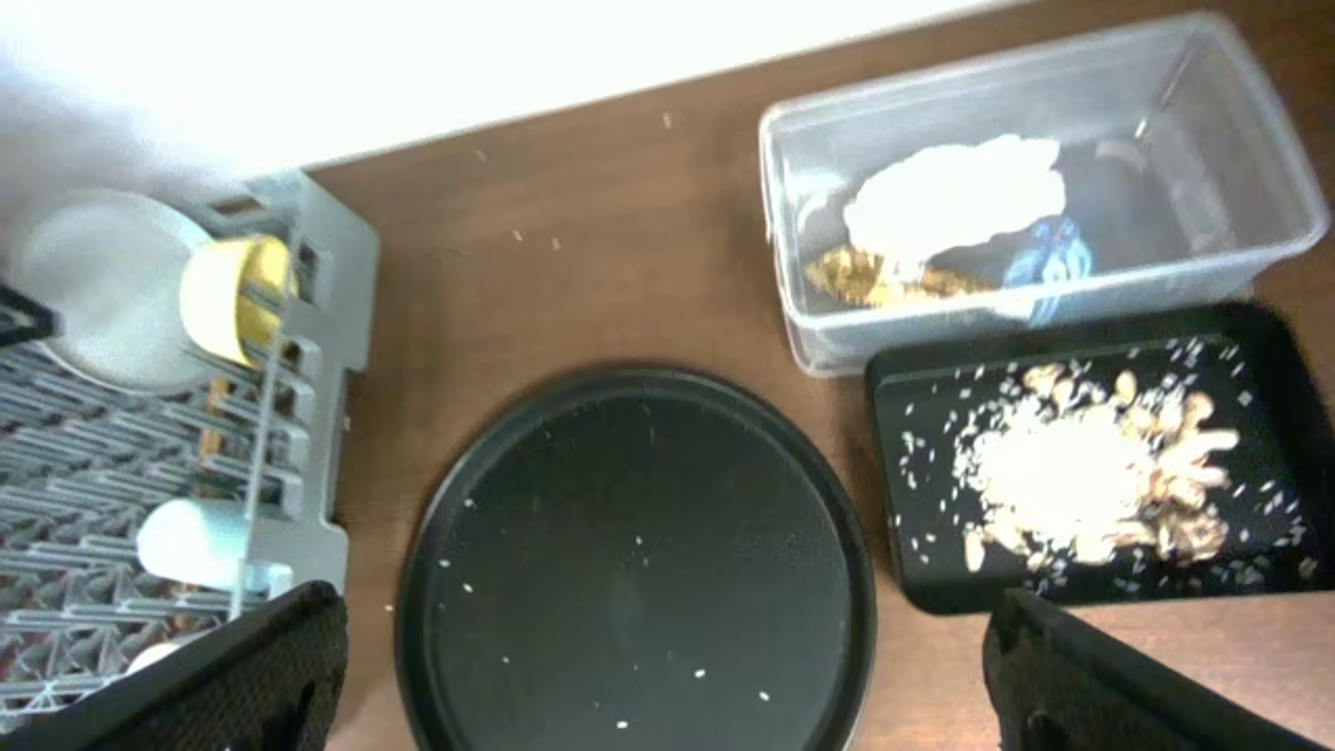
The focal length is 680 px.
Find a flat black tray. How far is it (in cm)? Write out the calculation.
Location: (897, 480)
Edges: (1095, 324), (1113, 601)
Apparent size = sqrt((1113 - 1095)^2 + (601 - 324)^2) = 278 px
True size ≈ 18.8 cm
Distance from the camera = focal length * true size / apparent size = 680 * 18.8 / 278 = 46.0 cm
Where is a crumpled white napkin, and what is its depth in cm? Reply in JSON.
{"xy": [950, 192], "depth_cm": 52.9}
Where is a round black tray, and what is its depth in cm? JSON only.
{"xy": [624, 545], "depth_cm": 51.9}
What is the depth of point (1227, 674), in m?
0.402
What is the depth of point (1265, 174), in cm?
42.6
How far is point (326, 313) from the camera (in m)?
0.607
